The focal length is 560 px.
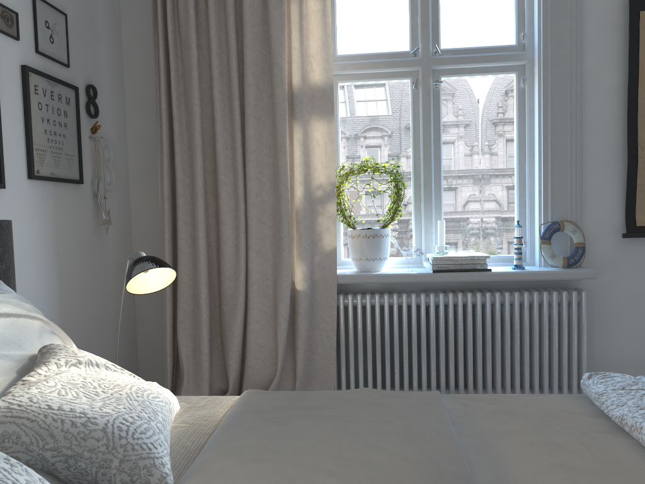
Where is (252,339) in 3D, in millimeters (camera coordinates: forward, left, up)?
(2594, 323, -407)

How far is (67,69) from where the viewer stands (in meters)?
2.35

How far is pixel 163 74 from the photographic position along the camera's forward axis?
2585 mm

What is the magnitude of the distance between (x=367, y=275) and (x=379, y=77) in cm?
102

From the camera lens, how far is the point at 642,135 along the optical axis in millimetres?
2600

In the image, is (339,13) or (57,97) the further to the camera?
(339,13)

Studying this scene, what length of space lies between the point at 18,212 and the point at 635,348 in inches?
109

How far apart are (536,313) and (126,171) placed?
215 cm

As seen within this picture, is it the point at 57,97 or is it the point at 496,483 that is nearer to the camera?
the point at 496,483

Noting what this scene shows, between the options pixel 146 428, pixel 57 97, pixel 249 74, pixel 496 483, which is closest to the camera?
pixel 496 483

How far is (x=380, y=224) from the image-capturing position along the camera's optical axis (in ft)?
9.56

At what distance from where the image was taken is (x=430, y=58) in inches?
110

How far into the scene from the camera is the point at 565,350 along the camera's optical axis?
2.60 meters

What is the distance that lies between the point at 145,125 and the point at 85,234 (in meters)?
0.72

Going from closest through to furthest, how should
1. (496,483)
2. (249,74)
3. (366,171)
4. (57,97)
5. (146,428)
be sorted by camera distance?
1. (496,483)
2. (146,428)
3. (57,97)
4. (249,74)
5. (366,171)

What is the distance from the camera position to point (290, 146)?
263 cm

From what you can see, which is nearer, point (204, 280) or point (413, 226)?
point (204, 280)

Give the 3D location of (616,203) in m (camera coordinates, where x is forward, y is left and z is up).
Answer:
(2.67, -1.41, 0.23)

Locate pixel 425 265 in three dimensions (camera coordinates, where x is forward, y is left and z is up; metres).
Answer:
(2.77, -0.51, -0.07)

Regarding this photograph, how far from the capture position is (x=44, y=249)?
2.16 meters

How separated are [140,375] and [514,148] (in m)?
2.28

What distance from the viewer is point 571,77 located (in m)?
2.64

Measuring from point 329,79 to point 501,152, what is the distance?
0.96m
